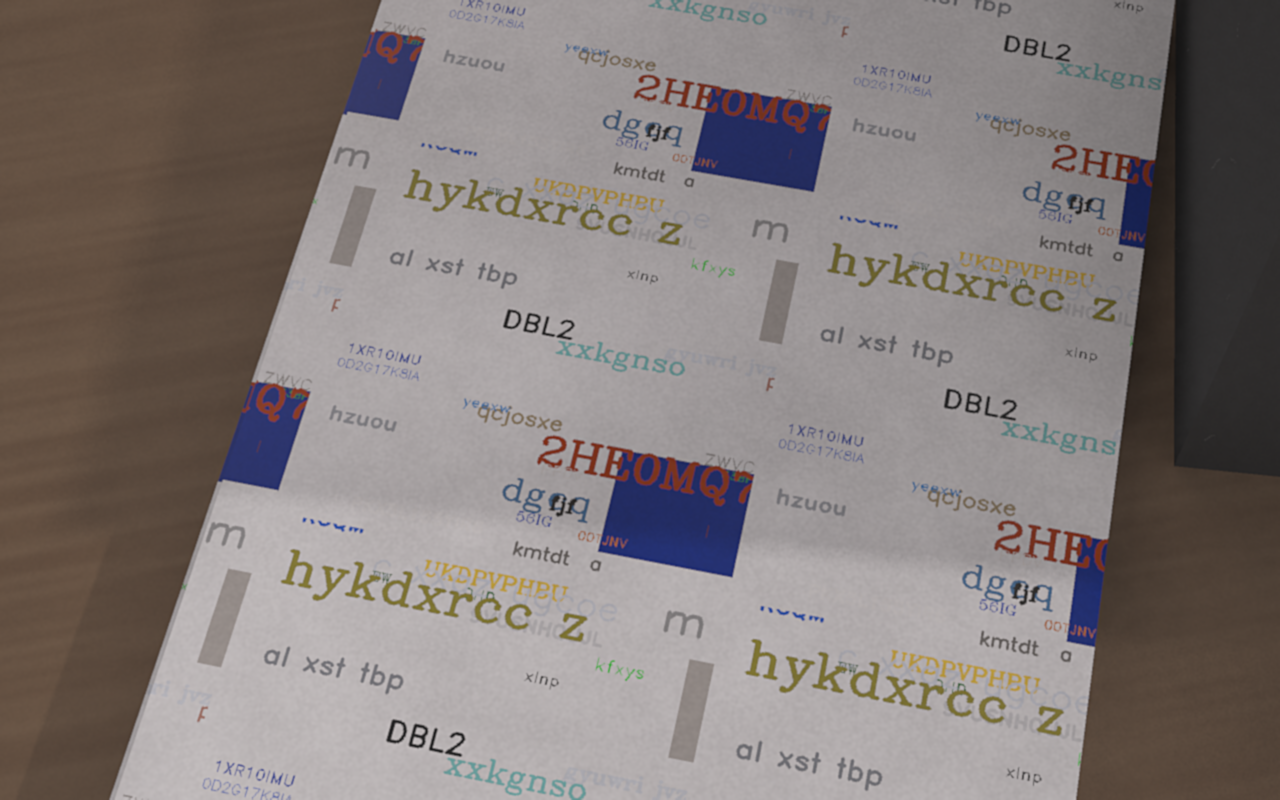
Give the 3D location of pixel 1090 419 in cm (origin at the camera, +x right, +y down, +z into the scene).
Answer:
(7.1, 0.3, 34.8)

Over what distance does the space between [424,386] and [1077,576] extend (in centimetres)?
10.6

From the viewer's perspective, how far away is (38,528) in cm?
35.5

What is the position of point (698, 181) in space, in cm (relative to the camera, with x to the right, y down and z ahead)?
(1.0, -3.7, 37.0)

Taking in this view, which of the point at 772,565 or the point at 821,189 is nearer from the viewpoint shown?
the point at 772,565

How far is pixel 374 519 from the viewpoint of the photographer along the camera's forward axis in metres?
0.341

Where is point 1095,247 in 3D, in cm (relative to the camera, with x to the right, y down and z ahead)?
(7.5, -2.5, 36.3)

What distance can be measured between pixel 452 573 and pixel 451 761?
3.0 cm

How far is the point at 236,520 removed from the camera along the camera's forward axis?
13.41 inches

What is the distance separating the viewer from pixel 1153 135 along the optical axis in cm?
37.4

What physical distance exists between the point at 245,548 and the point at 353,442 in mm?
24

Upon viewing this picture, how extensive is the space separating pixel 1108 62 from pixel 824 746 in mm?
135

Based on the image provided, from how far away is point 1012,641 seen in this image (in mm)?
330

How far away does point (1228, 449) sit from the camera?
1.153 feet

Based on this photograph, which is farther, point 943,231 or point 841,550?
point 943,231

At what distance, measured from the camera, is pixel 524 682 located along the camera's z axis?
0.328 meters

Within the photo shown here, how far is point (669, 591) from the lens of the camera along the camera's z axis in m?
0.334

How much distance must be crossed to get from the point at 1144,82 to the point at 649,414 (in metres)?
0.107

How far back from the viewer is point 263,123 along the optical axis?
1.288ft

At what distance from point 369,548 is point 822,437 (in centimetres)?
7.3
